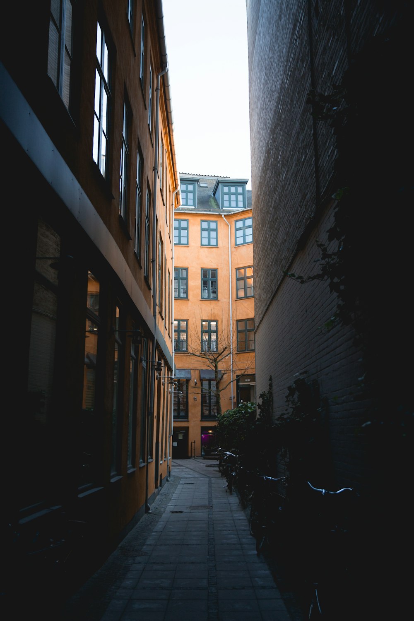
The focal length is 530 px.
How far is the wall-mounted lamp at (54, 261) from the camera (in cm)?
516.4
